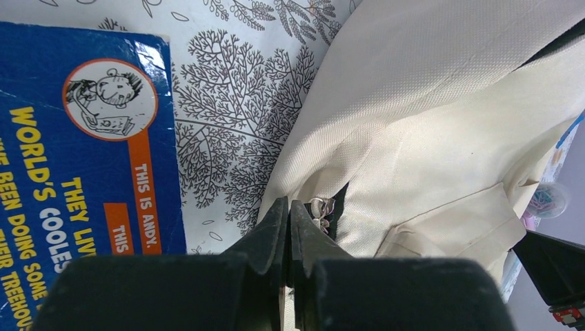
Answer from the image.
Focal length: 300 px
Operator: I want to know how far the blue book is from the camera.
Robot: 0.088 m
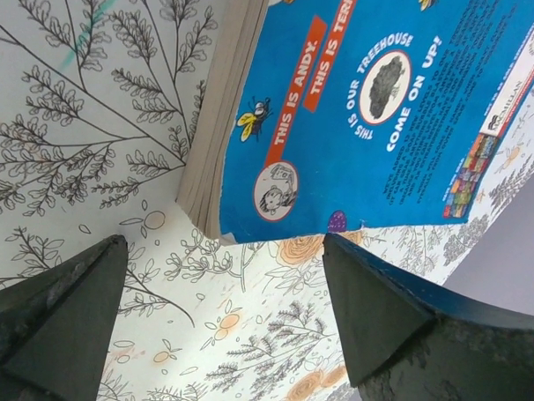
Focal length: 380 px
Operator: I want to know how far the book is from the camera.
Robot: 0.148 m
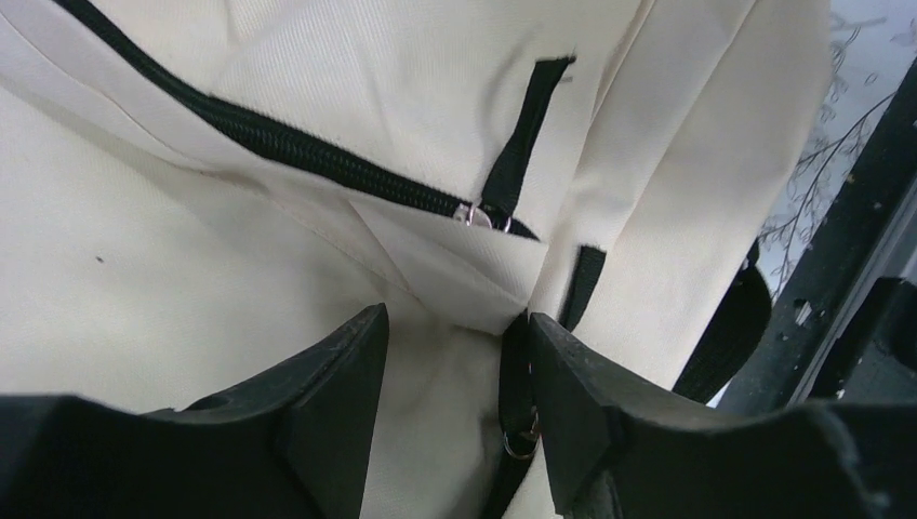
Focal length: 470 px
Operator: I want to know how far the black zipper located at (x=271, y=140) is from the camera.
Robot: 0.118 m
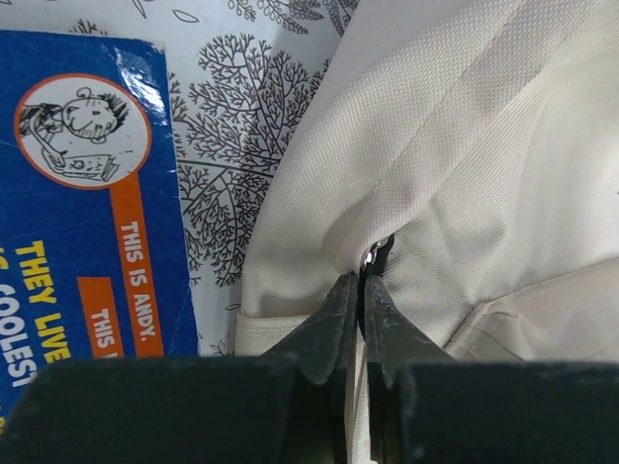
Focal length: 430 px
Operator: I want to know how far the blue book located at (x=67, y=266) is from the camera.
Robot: 0.091 m
